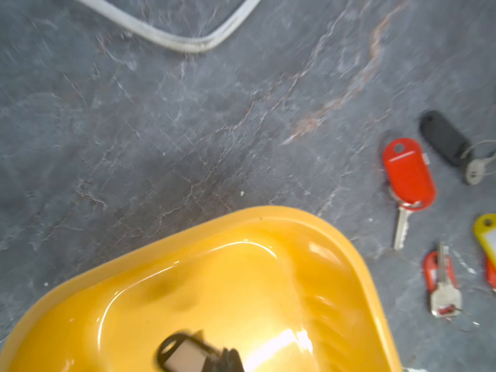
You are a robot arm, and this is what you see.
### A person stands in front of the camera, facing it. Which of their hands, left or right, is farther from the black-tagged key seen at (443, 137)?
right

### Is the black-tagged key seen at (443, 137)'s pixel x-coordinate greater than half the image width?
yes

